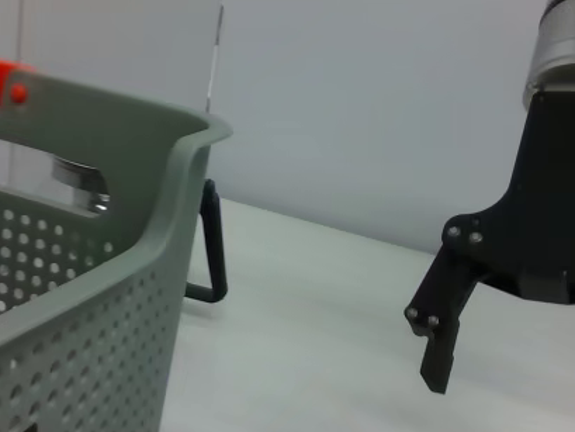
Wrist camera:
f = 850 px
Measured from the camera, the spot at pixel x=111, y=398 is 12.4 inches away.
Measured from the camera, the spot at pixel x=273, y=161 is 38.9 inches away.
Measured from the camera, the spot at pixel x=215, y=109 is 39.3 inches away.
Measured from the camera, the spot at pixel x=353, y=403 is 22.3 inches away.
